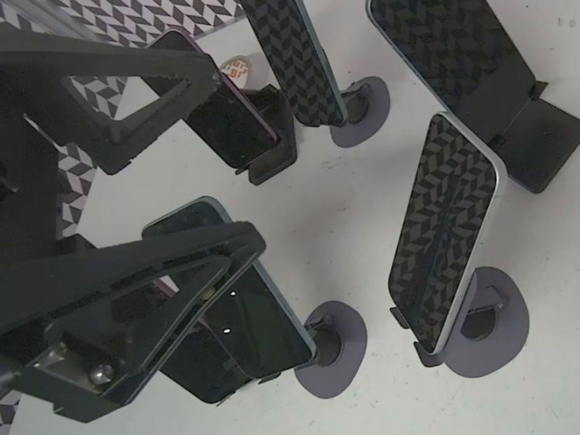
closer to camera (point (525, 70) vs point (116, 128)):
Point (116, 128).
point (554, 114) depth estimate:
36 centimetres.
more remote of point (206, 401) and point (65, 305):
Point (206, 401).
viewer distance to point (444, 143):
27 centimetres.
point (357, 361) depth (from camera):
42 centimetres.
